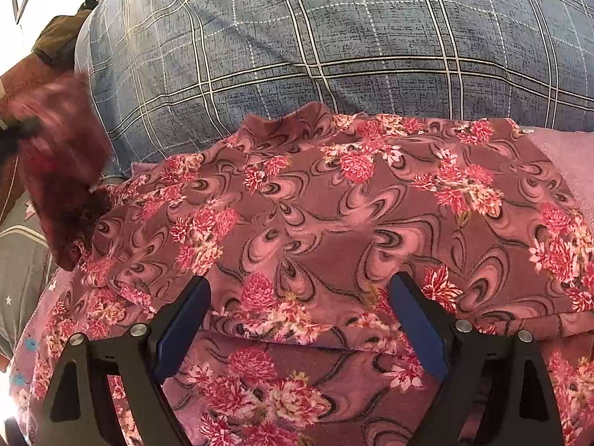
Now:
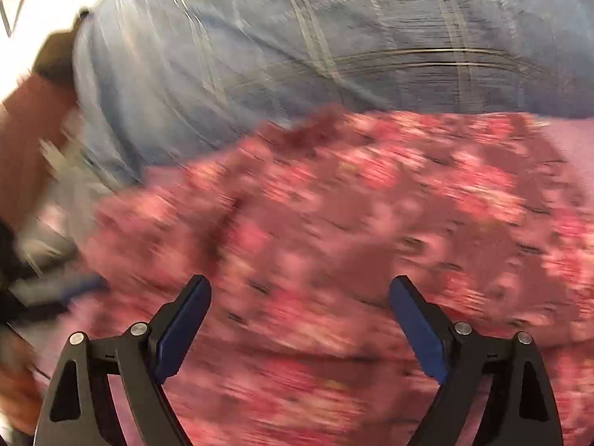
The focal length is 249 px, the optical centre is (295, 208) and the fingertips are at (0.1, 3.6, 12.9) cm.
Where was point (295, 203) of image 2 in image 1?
[273, 192]
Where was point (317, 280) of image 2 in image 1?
[289, 267]
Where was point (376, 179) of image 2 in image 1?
[356, 172]
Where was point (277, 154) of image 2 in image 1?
[259, 146]
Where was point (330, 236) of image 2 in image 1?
[305, 225]
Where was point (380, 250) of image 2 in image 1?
[357, 242]
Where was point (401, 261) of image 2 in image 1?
[379, 254]
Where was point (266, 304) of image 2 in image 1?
[238, 292]
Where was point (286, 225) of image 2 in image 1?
[262, 213]
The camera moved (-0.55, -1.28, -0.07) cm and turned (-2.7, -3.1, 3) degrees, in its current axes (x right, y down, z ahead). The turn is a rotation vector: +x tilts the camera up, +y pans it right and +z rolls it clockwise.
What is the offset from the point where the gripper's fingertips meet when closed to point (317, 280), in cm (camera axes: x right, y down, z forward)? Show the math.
Match in image 1: (289, 267)
Lens distortion: small
With the camera's turn undone = (289, 267) rotated by (2.7, 3.1, -3) degrees = (305, 255)
Shift in y = 255 − 280 = -25 px
Pixels from centre = 255 − 208 = 47 px
Depth = (focal length × move down − pixels from centre × move ahead) ÷ shift = (249 × (-1.28) − 47 × (-0.07)) ÷ (-25) = (-318.72 − (-3.29)) ÷ (-25) = -315.43 ÷ (-25) = 12.6 cm
Right of the camera ≈ 1.1 cm
Down from the camera ≈ 3.8 cm
Offset = (right, down, depth) − fingertips = (1.1, 3.8, 12.6) − (0.1, 3.6, 12.9) = (1.0, 0.2, -0.3) cm
Would closing now pinch that exact spot? yes
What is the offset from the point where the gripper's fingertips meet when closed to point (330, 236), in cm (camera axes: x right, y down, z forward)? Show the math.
Match in image 1: (305, 225)
Lens distortion: small
With the camera's turn undone = (305, 225) rotated by (2.7, 3.1, -3) degrees = (319, 212)
Shift in y = 212 − 236 = -24 px
Pixels from centre = 212 − 208 = 4 px
Depth = (focal length × move down − pixels from centre × move ahead) ÷ shift = (249 × (-1.28) − 4 × (-0.07)) ÷ (-24) = (-318.72 − (-0.28)) ÷ (-24) = -318.44 ÷ (-24) = 13.3 cm
Right of the camera = (x − centre x) × depth ÷ focal length = (330 − 295) × 13.3 ÷ 249 = 1.9 cm
Down from the camera = (y − centre y) × depth ÷ focal length = (236 − 208) × 13.3 ÷ 249 = 1.5 cm
Offset = (right, down, depth) − fingertips = (1.9, 1.5, 13.3) − (0.1, 3.6, 12.9) = (1.8, -2.1, 0.4) cm
Would closing now pinch that exact spot? no
